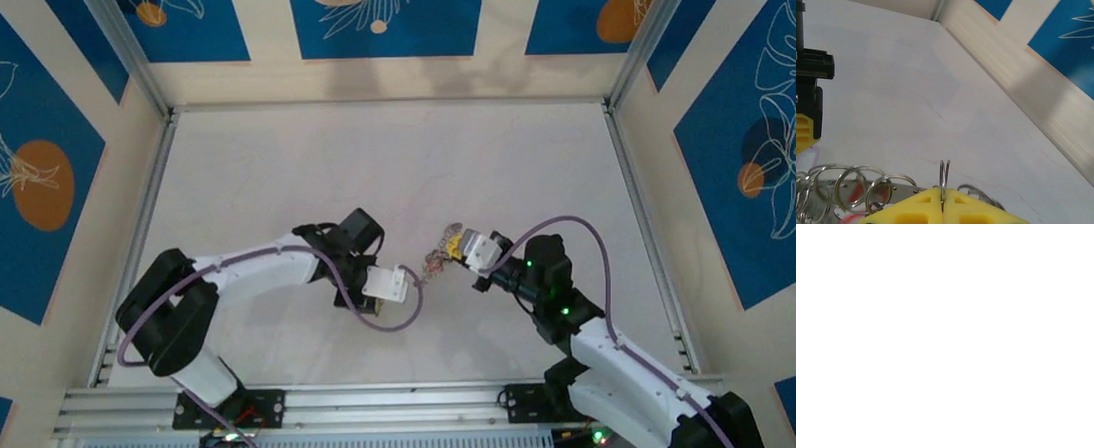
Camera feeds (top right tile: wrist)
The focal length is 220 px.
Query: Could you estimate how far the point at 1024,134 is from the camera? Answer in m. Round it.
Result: 0.51 m
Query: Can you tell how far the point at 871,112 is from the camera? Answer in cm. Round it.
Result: 35 cm
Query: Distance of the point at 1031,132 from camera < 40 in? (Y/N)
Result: Y
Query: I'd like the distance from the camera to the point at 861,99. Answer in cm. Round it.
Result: 36 cm
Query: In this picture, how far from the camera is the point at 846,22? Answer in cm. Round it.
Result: 53 cm
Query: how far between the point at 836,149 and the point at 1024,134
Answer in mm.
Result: 401 mm
